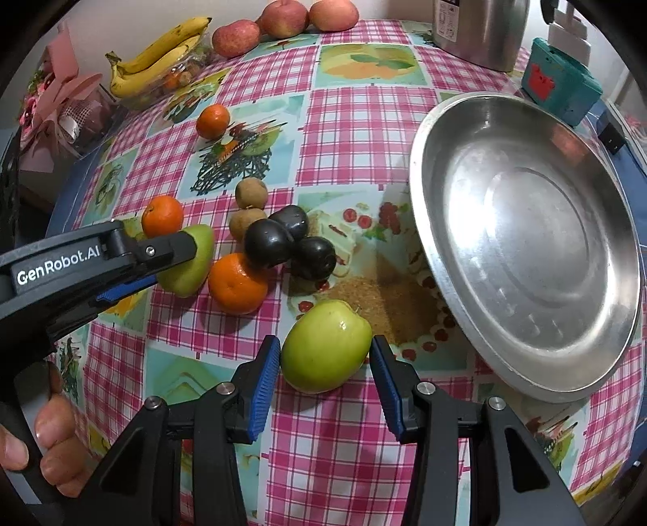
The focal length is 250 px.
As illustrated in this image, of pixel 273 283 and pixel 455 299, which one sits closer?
pixel 455 299

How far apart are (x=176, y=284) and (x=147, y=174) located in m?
0.19

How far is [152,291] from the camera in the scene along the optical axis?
179 mm

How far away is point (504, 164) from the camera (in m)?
0.14

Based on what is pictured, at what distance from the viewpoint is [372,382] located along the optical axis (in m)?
0.13

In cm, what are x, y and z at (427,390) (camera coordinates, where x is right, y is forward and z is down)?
(3.5, 7.1, 3.7)

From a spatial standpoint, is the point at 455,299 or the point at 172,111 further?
the point at 172,111

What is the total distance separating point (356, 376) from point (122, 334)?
21.5cm

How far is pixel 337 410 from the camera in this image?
0.435 feet

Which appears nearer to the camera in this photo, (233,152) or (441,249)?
(441,249)

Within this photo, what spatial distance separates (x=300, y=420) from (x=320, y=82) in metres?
0.30

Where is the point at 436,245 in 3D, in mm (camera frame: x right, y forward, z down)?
(56, 113, -16)

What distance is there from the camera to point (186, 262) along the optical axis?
13.9 centimetres

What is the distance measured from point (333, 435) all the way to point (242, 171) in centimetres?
20.7

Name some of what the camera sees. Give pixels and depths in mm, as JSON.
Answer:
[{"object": "steel plate", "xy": [525, 239], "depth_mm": 132}]

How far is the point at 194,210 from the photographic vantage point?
18.9 centimetres

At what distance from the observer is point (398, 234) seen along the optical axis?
151 mm

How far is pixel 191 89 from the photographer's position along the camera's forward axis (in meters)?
0.25
